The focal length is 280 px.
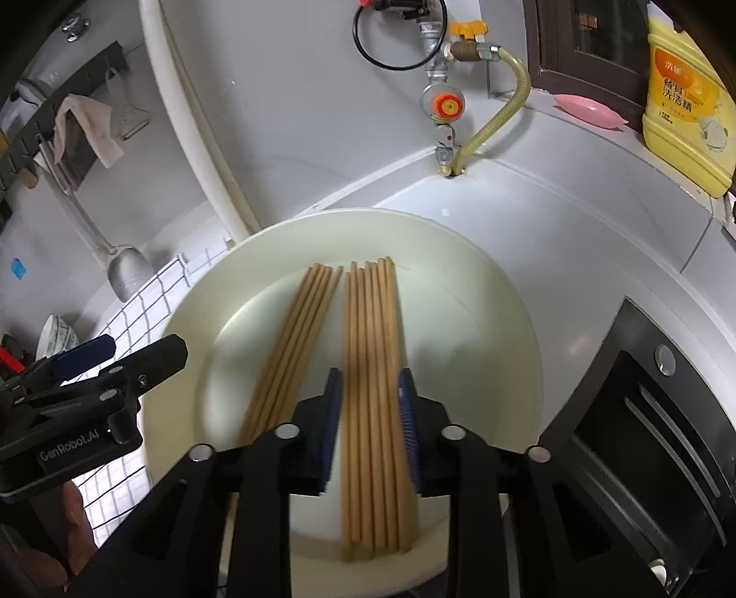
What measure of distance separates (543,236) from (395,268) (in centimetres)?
19.9

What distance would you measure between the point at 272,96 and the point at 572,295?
36.7cm

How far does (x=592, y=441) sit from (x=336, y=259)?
0.962 ft

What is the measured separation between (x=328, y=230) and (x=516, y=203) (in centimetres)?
26.4

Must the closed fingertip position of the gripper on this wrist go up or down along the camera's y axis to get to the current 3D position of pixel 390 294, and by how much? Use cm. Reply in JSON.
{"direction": "up", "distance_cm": 5.3}

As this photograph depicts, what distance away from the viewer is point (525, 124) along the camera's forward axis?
25.4 centimetres

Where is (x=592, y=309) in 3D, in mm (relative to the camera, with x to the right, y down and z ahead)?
(229, -4, 224)

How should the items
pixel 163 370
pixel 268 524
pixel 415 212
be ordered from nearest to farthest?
1. pixel 268 524
2. pixel 163 370
3. pixel 415 212

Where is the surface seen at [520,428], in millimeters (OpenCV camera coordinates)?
(84, 64, 132)

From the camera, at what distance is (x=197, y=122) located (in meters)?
0.17

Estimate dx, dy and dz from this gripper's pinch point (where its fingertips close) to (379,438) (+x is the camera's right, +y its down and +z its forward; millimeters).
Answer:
(5, 47, 49)

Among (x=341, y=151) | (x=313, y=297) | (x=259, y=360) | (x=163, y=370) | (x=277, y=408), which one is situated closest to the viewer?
(x=163, y=370)

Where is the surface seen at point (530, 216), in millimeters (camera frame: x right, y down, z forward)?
(211, -127, 313)

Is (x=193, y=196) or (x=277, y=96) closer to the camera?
(x=277, y=96)

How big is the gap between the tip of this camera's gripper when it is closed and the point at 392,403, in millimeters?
68

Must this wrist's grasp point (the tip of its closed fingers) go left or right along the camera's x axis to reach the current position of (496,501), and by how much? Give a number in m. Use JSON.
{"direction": "right", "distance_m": 0.028}

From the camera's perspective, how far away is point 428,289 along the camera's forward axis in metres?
0.24

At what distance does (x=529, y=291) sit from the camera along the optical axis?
25.1 cm

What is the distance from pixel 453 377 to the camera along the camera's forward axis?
0.639ft

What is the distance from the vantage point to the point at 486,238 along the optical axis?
30.3 centimetres

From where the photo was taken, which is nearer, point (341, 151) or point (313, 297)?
point (313, 297)

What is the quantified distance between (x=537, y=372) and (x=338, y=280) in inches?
7.56

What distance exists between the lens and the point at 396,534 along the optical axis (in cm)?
13.5

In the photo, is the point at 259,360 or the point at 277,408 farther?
the point at 259,360

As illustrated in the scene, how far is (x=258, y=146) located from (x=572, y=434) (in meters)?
0.39

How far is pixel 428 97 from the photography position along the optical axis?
26.5 cm

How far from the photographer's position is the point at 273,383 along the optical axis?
216 millimetres
